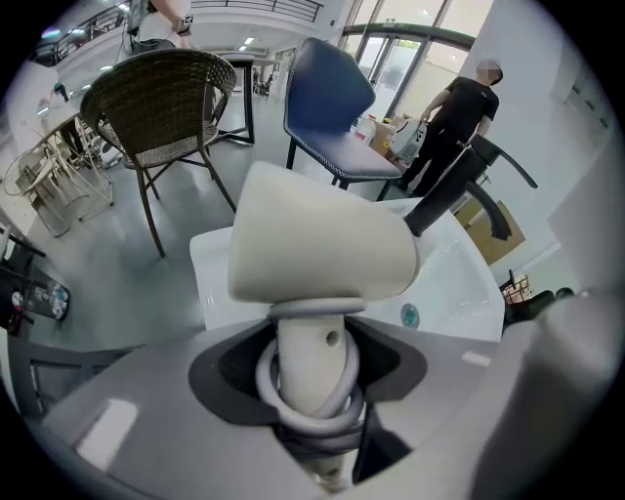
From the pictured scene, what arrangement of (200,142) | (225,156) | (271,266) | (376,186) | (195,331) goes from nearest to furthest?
(271,266) < (200,142) < (195,331) < (225,156) < (376,186)

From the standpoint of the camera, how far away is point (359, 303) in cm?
8.2

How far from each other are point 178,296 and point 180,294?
1.2 centimetres

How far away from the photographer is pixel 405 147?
112.4cm

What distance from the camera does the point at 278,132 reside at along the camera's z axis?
151.6 centimetres

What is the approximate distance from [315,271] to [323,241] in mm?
17

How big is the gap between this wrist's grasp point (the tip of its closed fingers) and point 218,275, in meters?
0.093

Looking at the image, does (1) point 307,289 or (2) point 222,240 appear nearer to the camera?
(1) point 307,289

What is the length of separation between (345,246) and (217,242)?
120mm

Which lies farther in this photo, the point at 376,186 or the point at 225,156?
the point at 376,186

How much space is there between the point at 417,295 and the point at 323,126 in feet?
2.404

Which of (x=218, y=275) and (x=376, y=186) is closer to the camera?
(x=218, y=275)

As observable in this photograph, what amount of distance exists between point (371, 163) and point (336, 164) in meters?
0.180

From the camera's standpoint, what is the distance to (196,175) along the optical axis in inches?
32.92

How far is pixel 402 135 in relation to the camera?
1.077 meters

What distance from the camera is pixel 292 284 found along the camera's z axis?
80 millimetres

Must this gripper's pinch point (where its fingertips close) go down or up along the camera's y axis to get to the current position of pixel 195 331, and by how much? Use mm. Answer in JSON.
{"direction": "down", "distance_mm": 267}

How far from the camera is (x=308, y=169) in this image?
3.787 ft

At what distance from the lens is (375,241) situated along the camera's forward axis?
0.282 feet

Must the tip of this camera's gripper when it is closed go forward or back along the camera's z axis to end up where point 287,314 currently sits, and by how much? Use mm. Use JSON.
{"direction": "back", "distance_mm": 30}

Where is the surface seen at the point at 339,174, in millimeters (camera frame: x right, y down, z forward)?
(86, -202, 383)

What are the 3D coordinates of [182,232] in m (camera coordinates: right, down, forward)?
(-0.633, -0.067, 0.604)

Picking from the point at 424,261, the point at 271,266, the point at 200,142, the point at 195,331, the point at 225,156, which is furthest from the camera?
the point at 225,156

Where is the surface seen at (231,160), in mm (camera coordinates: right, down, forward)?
(-620, -697, 1017)

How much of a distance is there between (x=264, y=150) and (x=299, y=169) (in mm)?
418

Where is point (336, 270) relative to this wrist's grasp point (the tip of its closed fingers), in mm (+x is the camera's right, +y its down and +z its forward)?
(8, -40, -29)

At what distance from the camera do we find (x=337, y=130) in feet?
1.993
